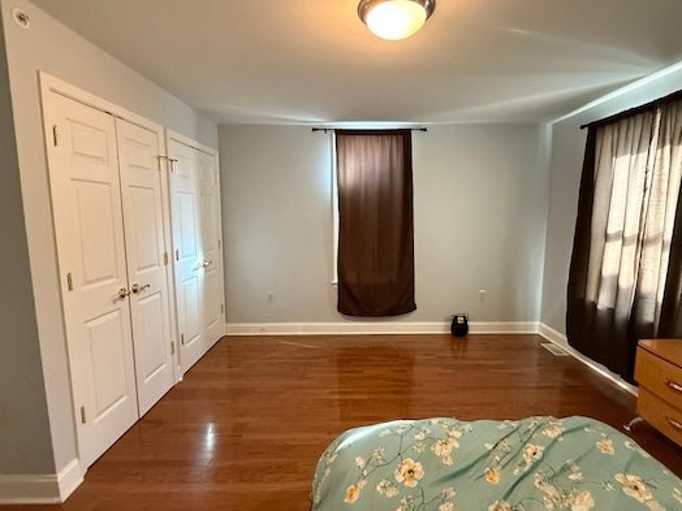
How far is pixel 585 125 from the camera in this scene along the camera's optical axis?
2891mm

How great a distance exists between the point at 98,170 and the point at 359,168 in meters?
2.44

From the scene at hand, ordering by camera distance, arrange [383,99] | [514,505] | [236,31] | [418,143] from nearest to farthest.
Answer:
1. [514,505]
2. [236,31]
3. [383,99]
4. [418,143]

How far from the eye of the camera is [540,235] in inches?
147

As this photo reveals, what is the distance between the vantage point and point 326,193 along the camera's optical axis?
378cm

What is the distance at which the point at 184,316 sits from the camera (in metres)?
3.01

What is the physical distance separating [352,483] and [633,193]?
2881mm

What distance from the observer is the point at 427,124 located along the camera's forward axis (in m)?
3.62

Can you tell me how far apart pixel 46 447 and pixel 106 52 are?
2238 millimetres

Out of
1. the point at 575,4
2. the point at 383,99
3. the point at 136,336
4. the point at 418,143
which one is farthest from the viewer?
the point at 418,143

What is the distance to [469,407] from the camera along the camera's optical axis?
94.9 inches

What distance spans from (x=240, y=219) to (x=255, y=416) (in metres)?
2.24

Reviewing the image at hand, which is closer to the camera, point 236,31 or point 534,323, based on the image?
point 236,31

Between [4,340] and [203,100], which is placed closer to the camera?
[4,340]

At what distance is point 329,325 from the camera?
3973 millimetres

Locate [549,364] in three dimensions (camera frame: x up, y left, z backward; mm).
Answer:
(-1068, -2057, -3058)

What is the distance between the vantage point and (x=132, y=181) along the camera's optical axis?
227 cm

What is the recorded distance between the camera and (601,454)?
1045 mm

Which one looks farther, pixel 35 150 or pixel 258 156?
pixel 258 156

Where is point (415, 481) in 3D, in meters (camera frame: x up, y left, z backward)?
(-0.72, -0.24, -1.01)

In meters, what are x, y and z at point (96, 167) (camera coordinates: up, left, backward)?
(0.53, 1.43, -1.96)

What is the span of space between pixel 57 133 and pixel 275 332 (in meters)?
2.84

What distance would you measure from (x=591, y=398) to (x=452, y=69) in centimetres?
274
